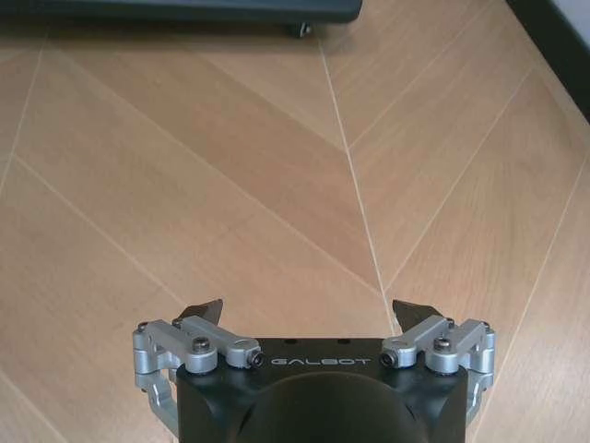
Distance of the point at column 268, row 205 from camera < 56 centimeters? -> yes
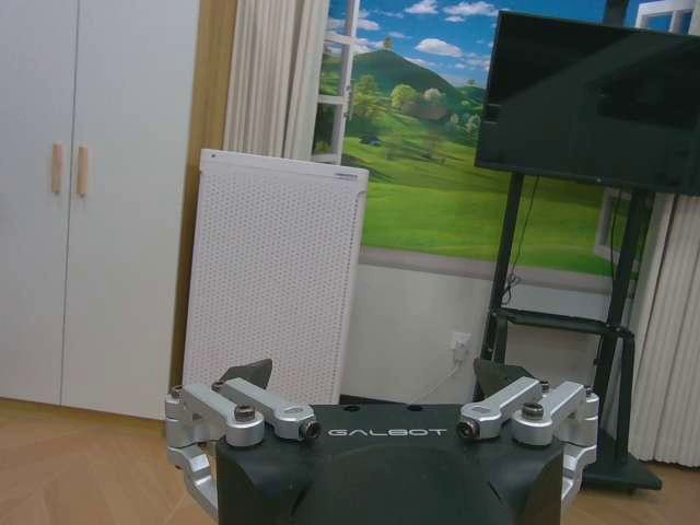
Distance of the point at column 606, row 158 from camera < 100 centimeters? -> no
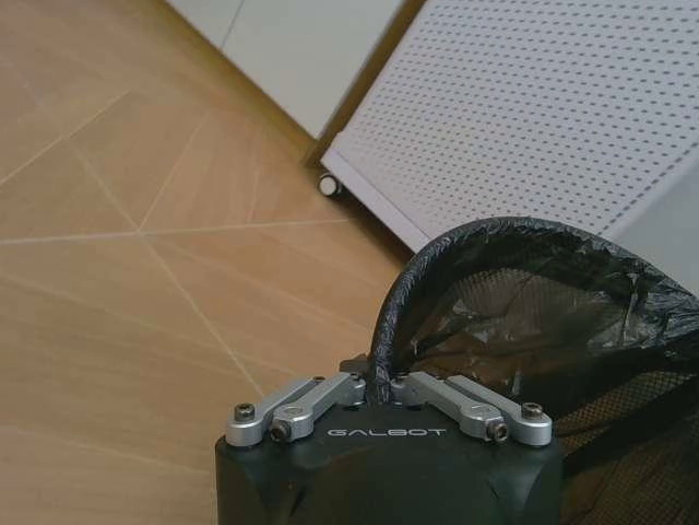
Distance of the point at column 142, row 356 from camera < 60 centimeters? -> yes
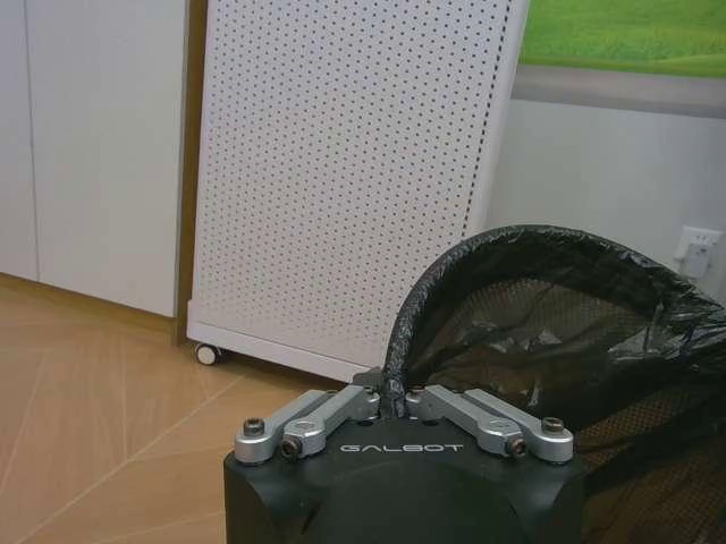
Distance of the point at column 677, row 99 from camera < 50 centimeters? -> no
